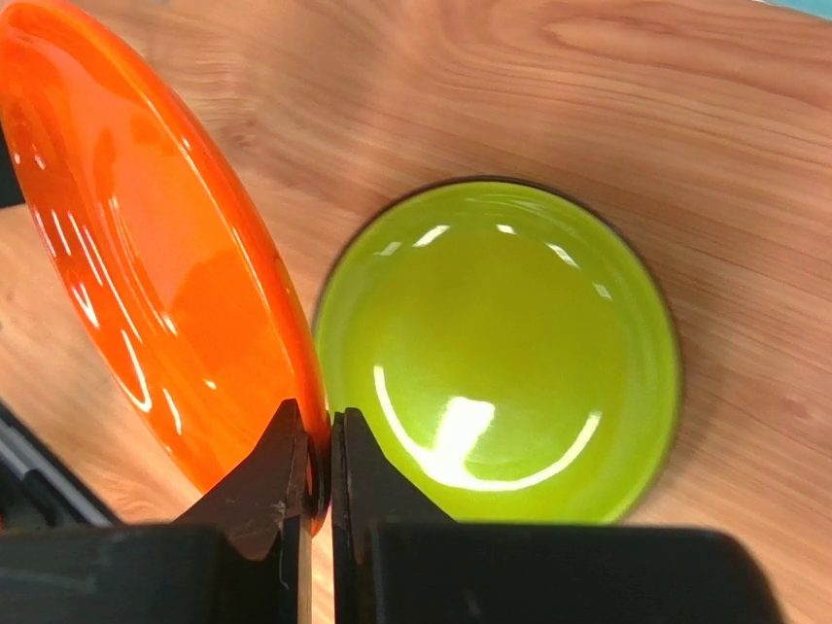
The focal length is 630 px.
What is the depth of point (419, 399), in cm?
28.2
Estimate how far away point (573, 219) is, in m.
0.225
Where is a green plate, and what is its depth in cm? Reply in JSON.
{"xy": [501, 351], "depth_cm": 25.8}
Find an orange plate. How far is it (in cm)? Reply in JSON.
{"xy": [136, 263], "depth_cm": 18.8}
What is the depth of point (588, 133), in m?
0.241
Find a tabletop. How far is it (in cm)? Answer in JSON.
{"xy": [807, 176], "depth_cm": 20.4}
